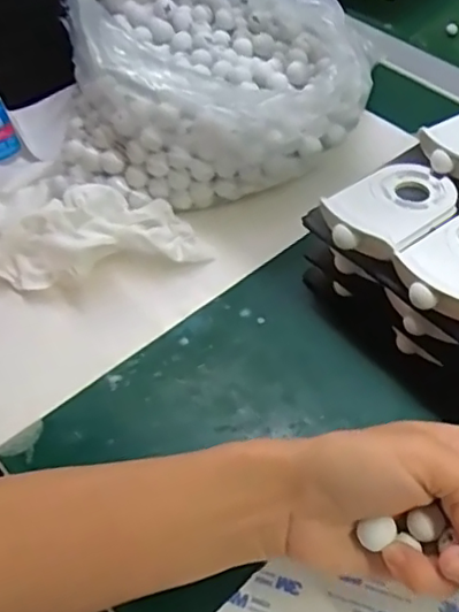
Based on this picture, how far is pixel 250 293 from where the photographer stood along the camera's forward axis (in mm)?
449

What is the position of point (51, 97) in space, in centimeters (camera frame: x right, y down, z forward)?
(-14.3, -17.3, 59.6)

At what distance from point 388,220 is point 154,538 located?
0.707 feet

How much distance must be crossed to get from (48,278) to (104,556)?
8.23 inches

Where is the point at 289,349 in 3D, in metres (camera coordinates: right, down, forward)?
(0.039, 0.027, 0.412)

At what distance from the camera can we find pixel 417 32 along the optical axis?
0.656 metres

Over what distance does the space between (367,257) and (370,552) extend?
16.9 cm

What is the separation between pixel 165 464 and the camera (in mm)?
309

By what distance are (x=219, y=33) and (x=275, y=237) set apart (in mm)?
175

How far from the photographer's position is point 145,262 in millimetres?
461

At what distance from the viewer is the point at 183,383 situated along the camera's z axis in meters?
0.407

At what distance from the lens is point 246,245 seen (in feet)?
1.562

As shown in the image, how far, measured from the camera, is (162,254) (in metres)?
0.457

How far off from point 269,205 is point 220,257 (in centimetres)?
6.3

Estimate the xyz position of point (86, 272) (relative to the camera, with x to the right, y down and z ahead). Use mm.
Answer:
(-89, -21, 457)

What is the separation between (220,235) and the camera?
0.486 metres

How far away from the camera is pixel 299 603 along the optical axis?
1.029 ft
